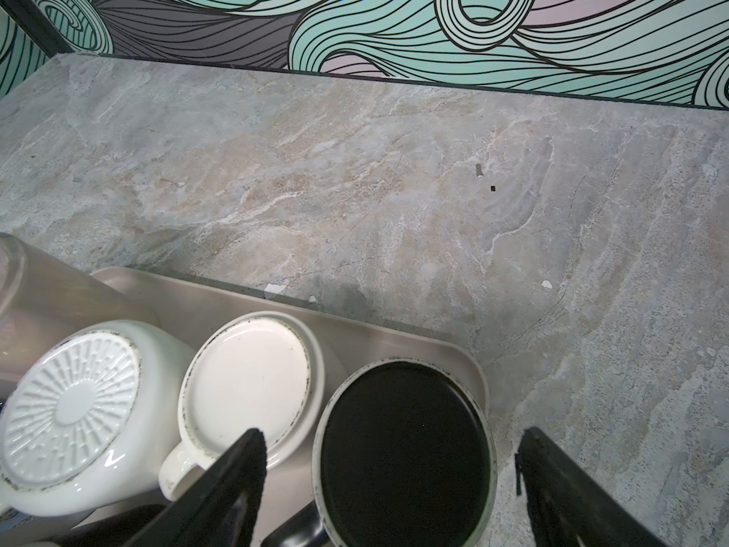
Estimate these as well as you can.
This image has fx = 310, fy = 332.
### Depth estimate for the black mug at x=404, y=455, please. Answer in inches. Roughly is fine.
5in or so.

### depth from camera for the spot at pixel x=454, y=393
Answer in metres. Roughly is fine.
That's 0.14m.

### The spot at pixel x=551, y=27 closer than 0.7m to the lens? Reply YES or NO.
YES

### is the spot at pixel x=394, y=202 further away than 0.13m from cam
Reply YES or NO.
YES

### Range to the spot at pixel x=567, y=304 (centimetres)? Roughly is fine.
It's 25cm away.

